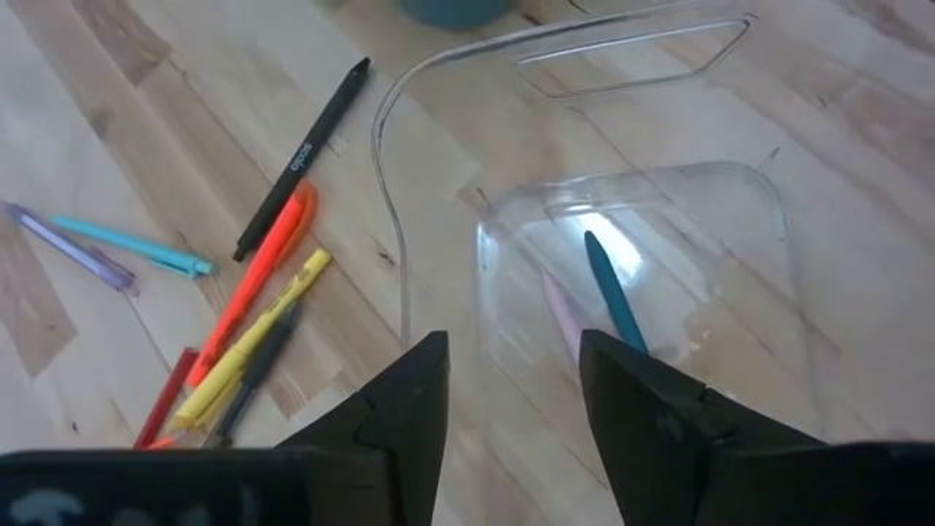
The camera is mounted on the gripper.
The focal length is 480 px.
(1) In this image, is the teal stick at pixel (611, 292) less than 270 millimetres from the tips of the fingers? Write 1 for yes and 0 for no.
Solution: 1
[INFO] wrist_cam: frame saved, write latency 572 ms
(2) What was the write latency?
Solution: 572 ms
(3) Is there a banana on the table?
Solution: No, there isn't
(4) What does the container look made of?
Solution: It looks like it's made of clear plastic.
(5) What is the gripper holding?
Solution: Nothing
